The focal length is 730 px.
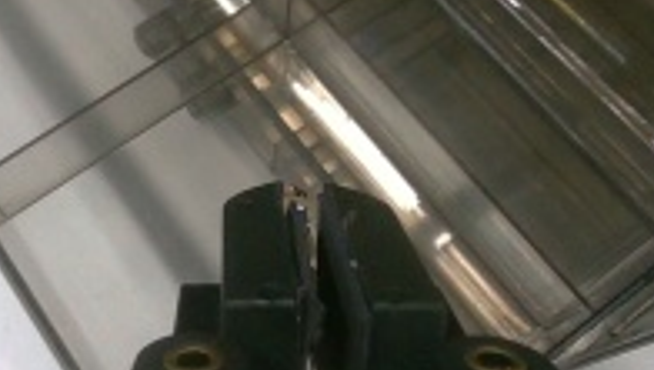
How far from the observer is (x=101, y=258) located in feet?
0.64

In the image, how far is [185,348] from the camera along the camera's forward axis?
72 mm

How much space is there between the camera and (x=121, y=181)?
0.20 metres

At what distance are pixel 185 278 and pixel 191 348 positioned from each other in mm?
125

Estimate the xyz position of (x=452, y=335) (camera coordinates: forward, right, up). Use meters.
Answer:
(0.078, 0.013, -0.016)

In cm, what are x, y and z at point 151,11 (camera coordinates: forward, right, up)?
(22.7, -5.6, 5.5)

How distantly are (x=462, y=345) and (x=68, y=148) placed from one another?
76 mm

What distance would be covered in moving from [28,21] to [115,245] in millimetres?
82

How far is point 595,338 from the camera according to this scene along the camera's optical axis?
4.00 inches

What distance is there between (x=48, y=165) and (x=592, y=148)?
84 millimetres

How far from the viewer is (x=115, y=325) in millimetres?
187

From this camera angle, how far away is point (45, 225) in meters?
0.20

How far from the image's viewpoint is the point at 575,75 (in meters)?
0.11

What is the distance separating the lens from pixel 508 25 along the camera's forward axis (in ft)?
0.35

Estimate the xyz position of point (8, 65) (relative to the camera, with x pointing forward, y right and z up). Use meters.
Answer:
(0.214, -0.098, 0.037)

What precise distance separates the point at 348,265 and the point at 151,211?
0.13 m

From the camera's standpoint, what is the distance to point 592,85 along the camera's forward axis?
0.347 feet

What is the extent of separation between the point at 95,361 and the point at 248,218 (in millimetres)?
109
